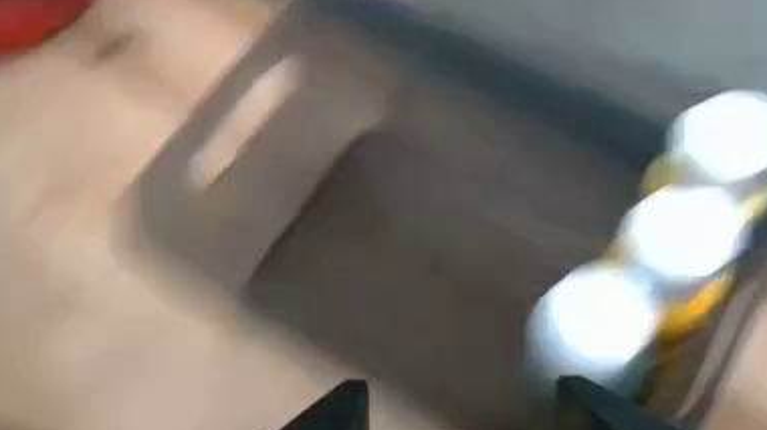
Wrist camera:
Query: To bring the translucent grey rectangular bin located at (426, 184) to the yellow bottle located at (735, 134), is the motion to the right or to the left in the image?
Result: Right
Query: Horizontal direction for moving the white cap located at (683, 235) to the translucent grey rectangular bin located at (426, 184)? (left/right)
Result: Left
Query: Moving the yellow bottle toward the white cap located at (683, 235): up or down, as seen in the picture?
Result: Down
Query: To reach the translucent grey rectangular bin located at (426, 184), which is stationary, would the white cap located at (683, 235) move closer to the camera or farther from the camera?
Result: Farther
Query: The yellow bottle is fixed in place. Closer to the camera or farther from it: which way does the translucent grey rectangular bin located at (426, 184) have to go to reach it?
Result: Closer
